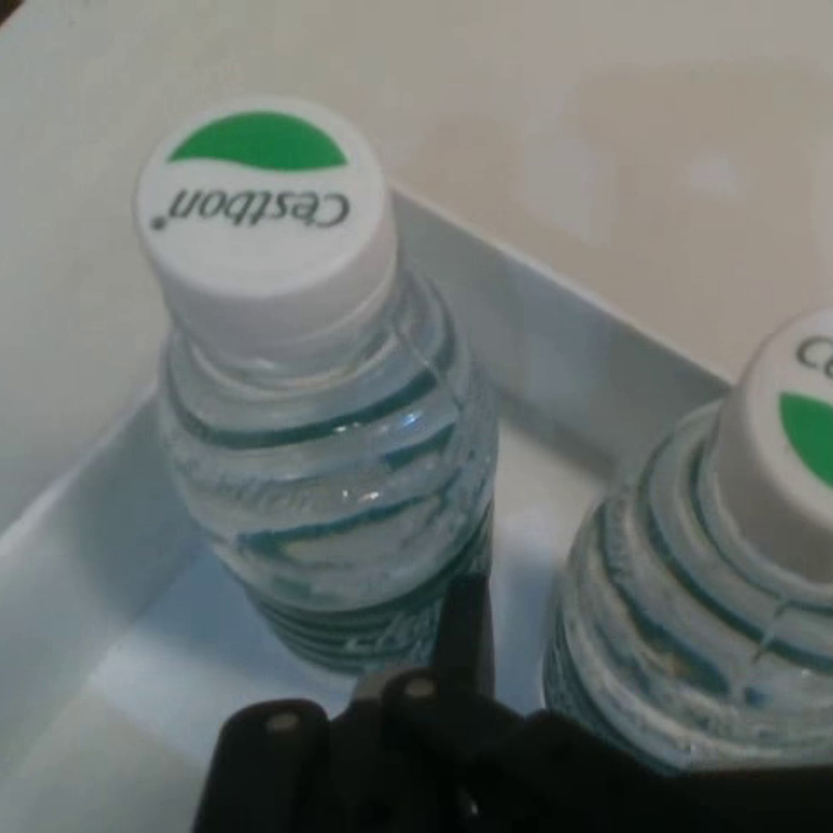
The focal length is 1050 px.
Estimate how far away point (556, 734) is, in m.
0.111
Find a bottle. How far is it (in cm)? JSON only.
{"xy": [328, 420], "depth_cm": 16.7}
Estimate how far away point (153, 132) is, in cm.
38.5
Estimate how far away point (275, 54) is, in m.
0.404
